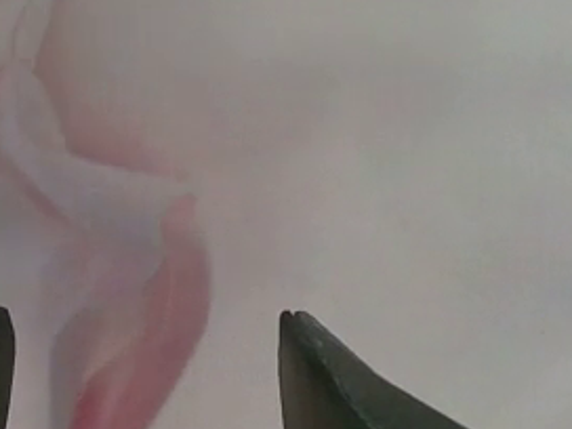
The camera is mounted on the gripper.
Operator: Which is the closer of the two, the spot at pixel 545,171 or the spot at pixel 345,415? Use a full sentence.
Robot: Between the spot at pixel 545,171 and the spot at pixel 345,415, the one closer to the camera is the spot at pixel 345,415.
Operator: Estimate how far from the lens the spot at pixel 274,211 is. (Unit: cm) Use a full sentence.
Robot: From the lens, the spot at pixel 274,211 is about 19.0 centimeters away.
Operator: Find the depth of the spot at pixel 127,19. (Unit: cm) Use a full sentence.
Robot: The camera is separated from the spot at pixel 127,19 by 16.3 centimeters.
Operator: Would you say the spot at pixel 472,72 sits under 10 centimeters away from the camera?
Robot: No
Operator: Order the spot at pixel 432,228 and the spot at pixel 55,192 by distance to the camera: which is closest? Use a full sentence.
Robot: The nearer to the camera, of the spot at pixel 432,228 and the spot at pixel 55,192, is the spot at pixel 55,192.
